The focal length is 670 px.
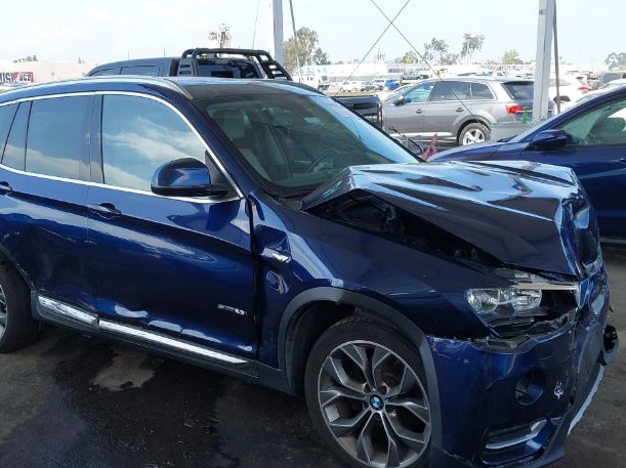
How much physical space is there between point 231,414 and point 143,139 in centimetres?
152

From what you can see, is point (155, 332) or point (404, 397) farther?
point (155, 332)

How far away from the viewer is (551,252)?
2.61m

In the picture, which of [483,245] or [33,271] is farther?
[33,271]

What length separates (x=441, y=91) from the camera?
46.3ft

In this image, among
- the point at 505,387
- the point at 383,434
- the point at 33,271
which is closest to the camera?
the point at 505,387

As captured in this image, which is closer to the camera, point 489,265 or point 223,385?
point 489,265

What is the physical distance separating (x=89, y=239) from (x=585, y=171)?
4.32 meters

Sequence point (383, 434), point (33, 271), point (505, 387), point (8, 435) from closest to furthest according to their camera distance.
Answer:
point (505, 387)
point (383, 434)
point (8, 435)
point (33, 271)

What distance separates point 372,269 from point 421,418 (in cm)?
63

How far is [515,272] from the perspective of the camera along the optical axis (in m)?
2.55

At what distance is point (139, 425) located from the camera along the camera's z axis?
3440 millimetres

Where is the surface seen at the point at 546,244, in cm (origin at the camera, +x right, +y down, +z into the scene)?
(91, 4, 262)

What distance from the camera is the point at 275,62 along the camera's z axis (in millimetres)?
10367

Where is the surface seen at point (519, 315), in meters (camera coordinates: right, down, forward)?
(0.78, 0.31, 2.51)

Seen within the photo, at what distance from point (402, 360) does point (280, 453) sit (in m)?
0.88

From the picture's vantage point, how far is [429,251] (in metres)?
2.60

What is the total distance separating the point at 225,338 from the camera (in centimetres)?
322

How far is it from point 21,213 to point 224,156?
1.54m

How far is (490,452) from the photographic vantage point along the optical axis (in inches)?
97.7

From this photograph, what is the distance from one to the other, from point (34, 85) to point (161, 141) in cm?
148

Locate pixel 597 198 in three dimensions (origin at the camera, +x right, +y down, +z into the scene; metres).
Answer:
(2.49, -0.31, 5.89)

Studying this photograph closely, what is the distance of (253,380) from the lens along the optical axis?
3.18 m
